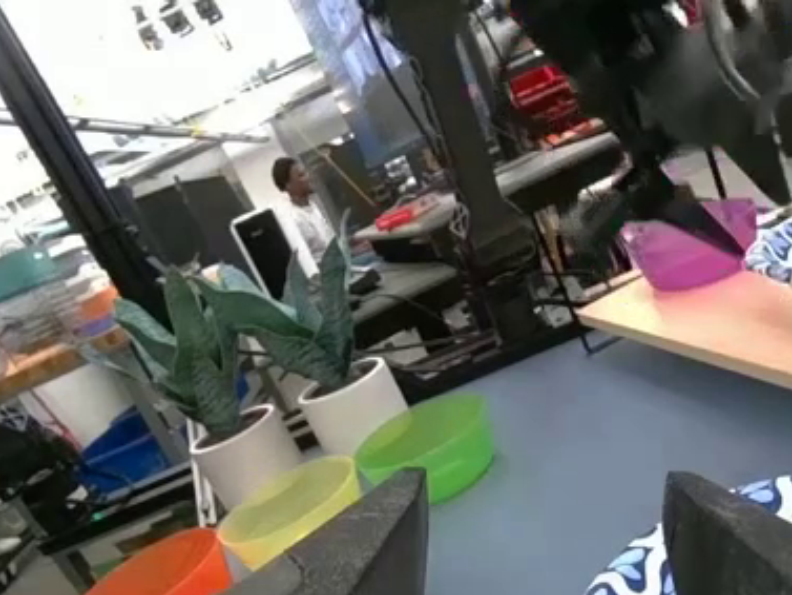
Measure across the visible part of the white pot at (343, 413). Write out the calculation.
True size ≈ 9.0 cm
Edges: (313, 429), (396, 387)
Size in the image = √((396 − 313)² + (429 − 387)²) = 93 px
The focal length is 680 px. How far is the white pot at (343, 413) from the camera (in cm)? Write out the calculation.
Depth = focal length × true size ÷ size in the image = 680 × 9.0 ÷ 93 = 65.8 cm
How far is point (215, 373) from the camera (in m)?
0.65
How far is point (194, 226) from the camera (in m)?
3.78
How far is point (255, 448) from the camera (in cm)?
65.9
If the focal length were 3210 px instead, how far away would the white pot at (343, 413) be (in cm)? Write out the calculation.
Depth = focal length × true size ÷ size in the image = 3210 × 9.0 ÷ 93 = 310.6 cm
